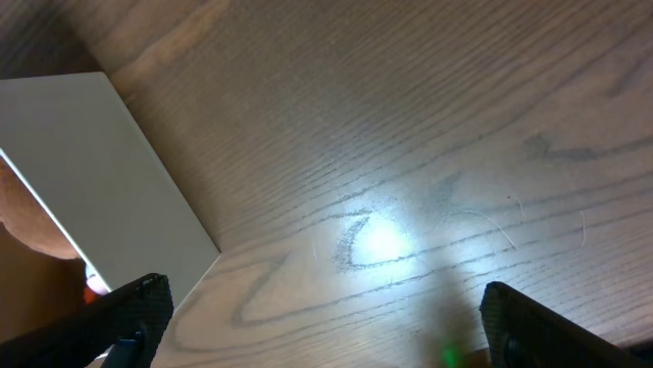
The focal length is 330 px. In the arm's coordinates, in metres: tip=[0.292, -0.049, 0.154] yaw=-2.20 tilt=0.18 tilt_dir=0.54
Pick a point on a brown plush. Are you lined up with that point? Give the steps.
Brown plush: pixel (31, 225)
Spot straight below the gripper: (361, 151)
Gap right in the picture ≈ -0.214 m
Gap up in the picture ≈ -0.039 m
Picture right, in the arm's axes = (cos(yaw), sin(yaw)) = (cos(-2.20), sin(-2.20)) = (-0.589, -0.808)
Picture up, in the arm's axes = (-sin(yaw), cos(yaw)) = (0.808, -0.589)
Move = gap right · picture right + gap up · picture up = -0.214 · (-0.589, -0.808) + (-0.039) · (0.808, -0.589) = (0.095, 0.196) m
Goal = tip + move = (0.292, -0.049) + (0.095, 0.196) = (0.387, 0.147) m
Length of the move = √(0.095² + 0.196²) = 0.218 m
Lined up (within 0.02 m)? 0.218 ≥ 0.02, so no
